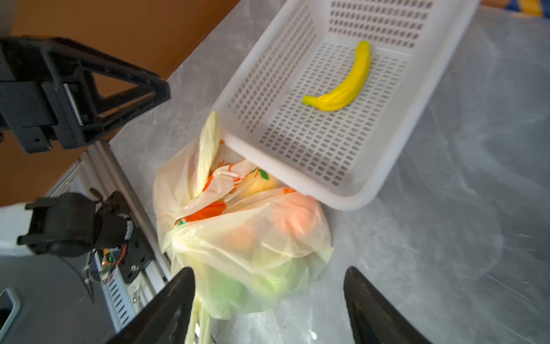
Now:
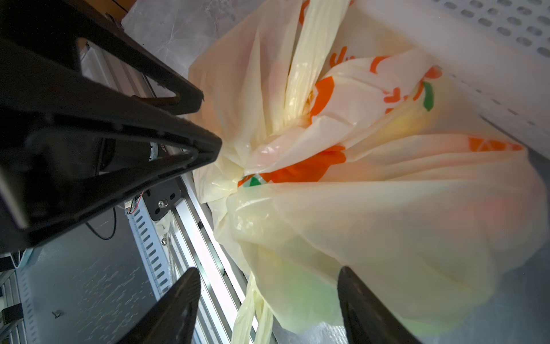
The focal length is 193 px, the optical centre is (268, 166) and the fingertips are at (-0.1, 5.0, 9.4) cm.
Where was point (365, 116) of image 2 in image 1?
[223, 188]
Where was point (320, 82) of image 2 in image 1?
[209, 176]
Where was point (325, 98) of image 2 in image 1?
[208, 183]
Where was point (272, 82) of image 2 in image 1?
[193, 179]
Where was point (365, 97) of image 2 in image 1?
[223, 181]
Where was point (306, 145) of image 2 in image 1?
[199, 203]
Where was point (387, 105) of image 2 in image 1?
[234, 182]
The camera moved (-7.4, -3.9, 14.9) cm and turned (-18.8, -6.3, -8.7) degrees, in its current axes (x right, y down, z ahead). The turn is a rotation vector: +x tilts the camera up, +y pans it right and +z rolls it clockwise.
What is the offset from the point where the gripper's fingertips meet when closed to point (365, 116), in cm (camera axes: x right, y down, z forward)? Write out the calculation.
In image 1: (223, 188)
Lens distortion: small
Without the rotation = (223, 188) rotated by (18.8, 6.3, 8.7) degrees = (246, 119)
Shift in x = 246 - 365 = -119 px
Pixels from centre = 246 - 268 = -22 px
Depth = (focal length · move right - pixels from centre · move ahead) / shift = (193 · (-7.4) - (-22) · 14.9) / (-119) = (-1428.2 - (-327.8)) / (-119) = -1100.4 / (-119) = 9.2 cm
Right of the camera = (x - centre x) · depth / focal length = (365 - 268) · 9.2 / 193 = 4.6 cm
Down from the camera = (y - centre y) · depth / focal length = (116 - 166) · 9.2 / 193 = -2.4 cm
Offset = (right, down, depth) - fingertips = (4.6, -2.4, 9.2) - (-0.1, 5.0, 9.4) = (4.7, -7.4, -0.2) cm
Between the fingers? no
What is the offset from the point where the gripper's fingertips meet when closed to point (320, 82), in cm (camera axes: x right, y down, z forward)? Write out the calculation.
In image 1: (209, 176)
Lens distortion: small
Without the rotation = (209, 176) rotated by (18.8, 6.3, 8.7) degrees = (234, 104)
Shift in x = 234 - 320 = -86 px
Pixels from centre = 234 - 268 = -34 px
Depth = (focal length · move right - pixels from centre · move ahead) / shift = (193 · (-7.4) - (-34) · 14.9) / (-86) = (-1428.2 - (-506.6)) / (-86) = -921.6 / (-86) = 10.7 cm
Right of the camera ≈ 2.9 cm
Down from the camera ≈ -4.4 cm
Offset = (right, down, depth) - fingertips = (2.9, -4.4, 10.7) - (-0.1, 5.0, 9.4) = (3.0, -9.4, 1.3) cm
Between the fingers? no
